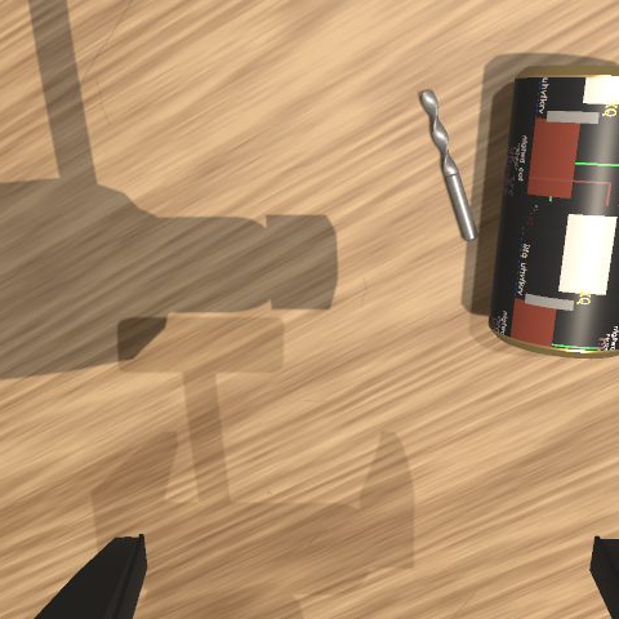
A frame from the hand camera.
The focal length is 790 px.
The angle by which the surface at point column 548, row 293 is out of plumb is 62 degrees.
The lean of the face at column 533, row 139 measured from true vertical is 34 degrees.
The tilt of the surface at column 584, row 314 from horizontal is 1 degree.
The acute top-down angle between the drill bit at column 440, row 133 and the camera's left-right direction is 71 degrees.
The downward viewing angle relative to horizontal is 76 degrees.
